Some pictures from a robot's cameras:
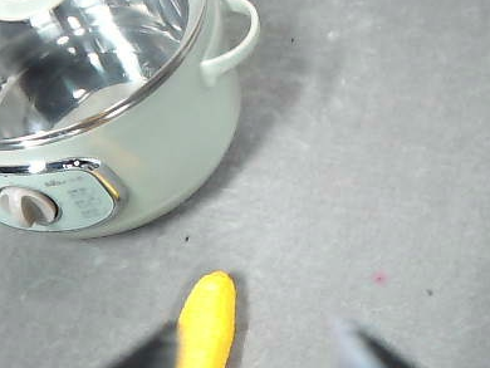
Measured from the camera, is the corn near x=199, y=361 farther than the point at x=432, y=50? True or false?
False

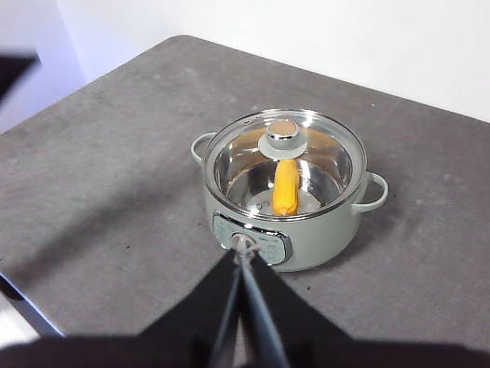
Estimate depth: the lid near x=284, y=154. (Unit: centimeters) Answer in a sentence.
I'd estimate 57.5 cm.

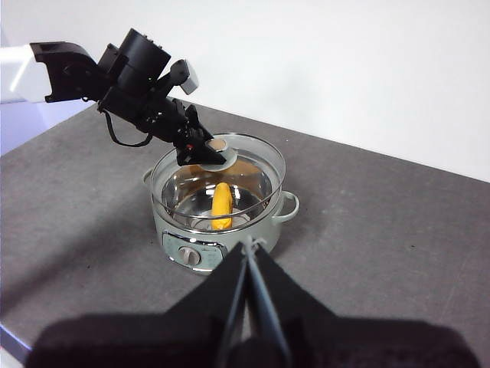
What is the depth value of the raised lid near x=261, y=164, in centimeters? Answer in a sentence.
Its depth is about 67.4 cm.

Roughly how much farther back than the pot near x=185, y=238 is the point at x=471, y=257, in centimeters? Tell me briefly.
Close to 11.5 cm.

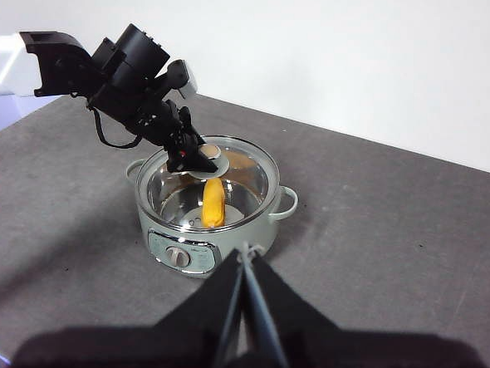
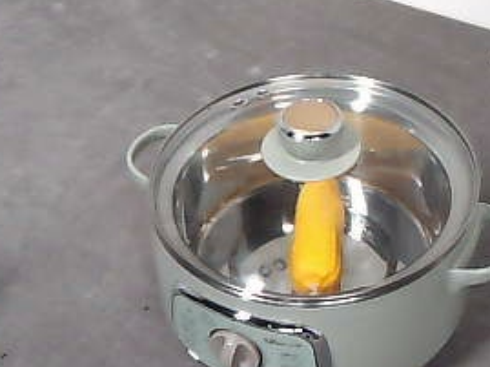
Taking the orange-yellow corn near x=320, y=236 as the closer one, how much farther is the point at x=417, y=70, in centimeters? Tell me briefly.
Estimated 28.9 cm.

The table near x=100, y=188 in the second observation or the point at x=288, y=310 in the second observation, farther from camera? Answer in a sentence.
The table near x=100, y=188 in the second observation is the farther one.

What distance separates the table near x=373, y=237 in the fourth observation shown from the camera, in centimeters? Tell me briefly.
About 70.6 cm from the camera.

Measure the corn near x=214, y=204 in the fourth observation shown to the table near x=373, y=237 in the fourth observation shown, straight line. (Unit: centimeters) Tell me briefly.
Roughly 31.0 cm in a straight line.

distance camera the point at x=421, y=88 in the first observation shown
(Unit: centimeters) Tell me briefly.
Around 51.2 cm.

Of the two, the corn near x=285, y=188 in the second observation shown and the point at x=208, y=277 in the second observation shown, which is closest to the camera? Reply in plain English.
The point at x=208, y=277 in the second observation shown, by the look of it.

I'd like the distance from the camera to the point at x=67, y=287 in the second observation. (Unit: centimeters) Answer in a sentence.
The depth is 64.5 cm.

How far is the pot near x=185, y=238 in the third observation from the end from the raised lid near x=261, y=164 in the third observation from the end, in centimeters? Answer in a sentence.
I'd say 21.3 cm.

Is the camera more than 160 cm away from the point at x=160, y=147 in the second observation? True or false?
False

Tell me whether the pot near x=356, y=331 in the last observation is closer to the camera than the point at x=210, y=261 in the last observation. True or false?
True

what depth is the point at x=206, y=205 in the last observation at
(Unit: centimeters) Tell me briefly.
66.0 cm or so.

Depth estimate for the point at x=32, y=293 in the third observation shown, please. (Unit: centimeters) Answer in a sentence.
I'd estimate 61.5 cm.

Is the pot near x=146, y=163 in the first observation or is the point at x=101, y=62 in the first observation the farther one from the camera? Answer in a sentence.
The point at x=101, y=62 in the first observation is further away.

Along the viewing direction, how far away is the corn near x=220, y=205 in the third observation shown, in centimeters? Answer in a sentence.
Its depth is about 64.5 cm.

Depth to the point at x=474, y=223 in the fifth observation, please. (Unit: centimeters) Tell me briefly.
Roughly 56.3 cm from the viewpoint.

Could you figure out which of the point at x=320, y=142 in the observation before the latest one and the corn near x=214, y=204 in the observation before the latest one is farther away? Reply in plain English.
the point at x=320, y=142 in the observation before the latest one

